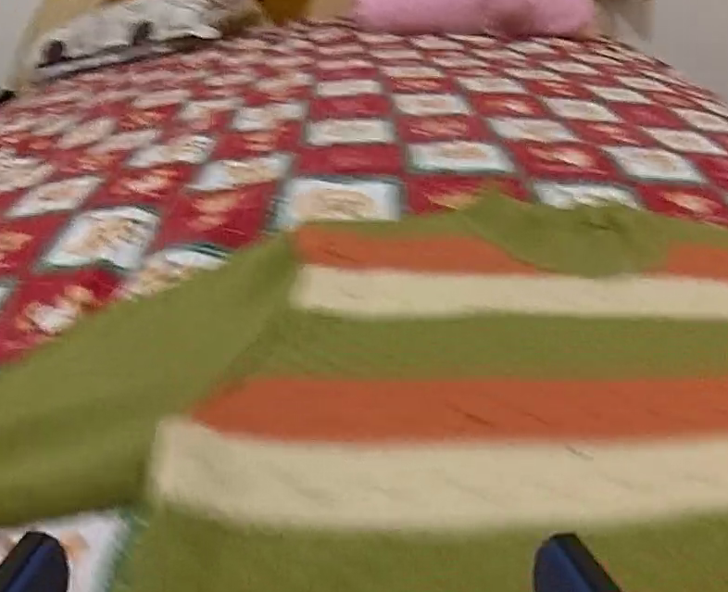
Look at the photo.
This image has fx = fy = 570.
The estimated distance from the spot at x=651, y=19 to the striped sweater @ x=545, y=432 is 193.4 cm.
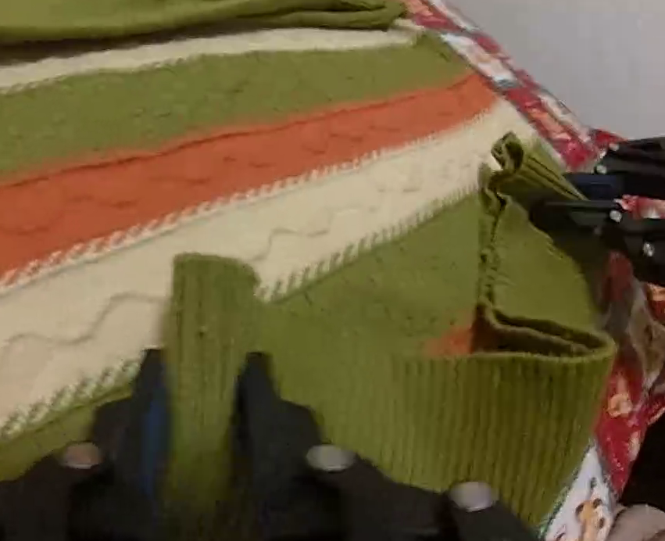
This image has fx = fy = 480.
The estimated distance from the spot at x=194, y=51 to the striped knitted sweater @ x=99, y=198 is 11.0 cm.
